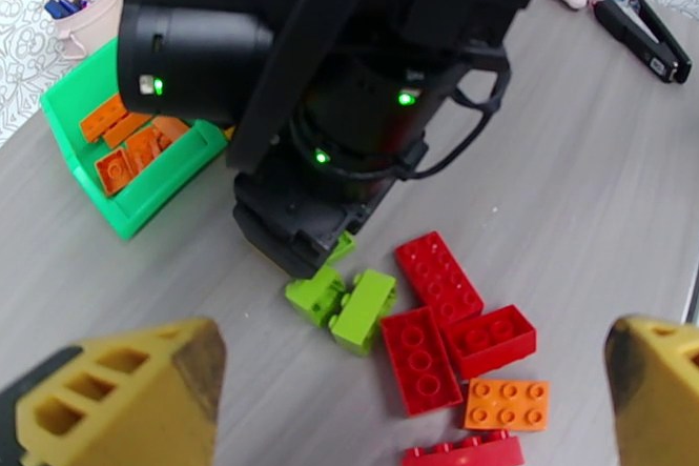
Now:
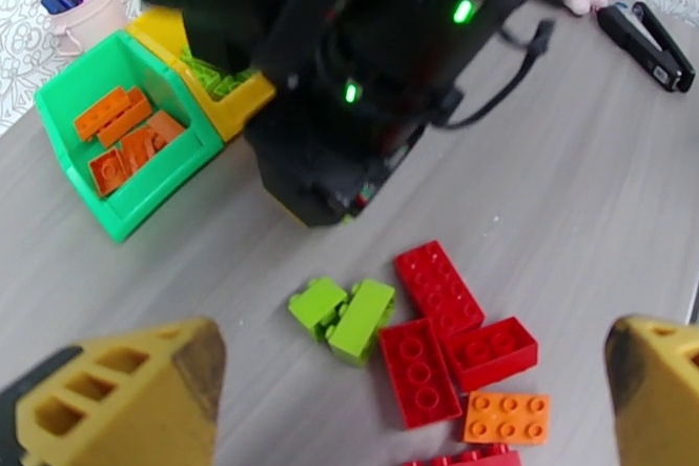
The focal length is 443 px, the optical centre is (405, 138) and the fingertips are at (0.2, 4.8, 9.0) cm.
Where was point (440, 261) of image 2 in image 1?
[440, 251]
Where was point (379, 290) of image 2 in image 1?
[381, 281]
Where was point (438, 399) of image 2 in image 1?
[439, 386]
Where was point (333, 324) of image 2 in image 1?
[336, 313]
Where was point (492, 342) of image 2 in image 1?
[491, 329]
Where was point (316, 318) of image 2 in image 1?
[320, 308]
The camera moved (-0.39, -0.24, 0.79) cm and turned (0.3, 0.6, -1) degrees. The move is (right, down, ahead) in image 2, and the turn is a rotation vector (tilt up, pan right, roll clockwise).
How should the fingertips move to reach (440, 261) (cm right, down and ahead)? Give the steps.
Same point in image 1: (440, 251)
Lens distortion: small
Without the rotation = (440, 251) rotated by (-0.3, -0.6, 1) degrees = (433, 254)
Parallax in x = 433 − 440 = -7 px, too small to triangulate
Depth by eye ≈ 27.6 cm
Right of the camera ≈ 2.3 cm
Down from the camera ≈ 7.9 cm
From the fingertips = (right, down, depth) − fingertips = (2.3, 7.9, 27.6) − (0.2, 4.8, 9.0) = (2.1, 3.1, 18.6) cm
If I closed now, would that point be between the fingertips? no
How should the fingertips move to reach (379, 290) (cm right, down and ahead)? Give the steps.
Same point in image 1: (381, 281)
Lens distortion: small
Without the rotation = (381, 281) rotated by (-0.3, -0.6, 1) degrees = (374, 283)
Parallax in y = 283 − 290 = -7 px, too small to triangulate
Depth by eye ≈ 24.7 cm
Right of the camera ≈ -1.5 cm
Down from the camera ≈ 8.9 cm
From the fingertips = (right, down, depth) − fingertips = (-1.5, 8.9, 24.7) − (0.2, 4.8, 9.0) = (-1.7, 4.1, 15.7) cm
If I closed now, would that point be between the fingertips? no
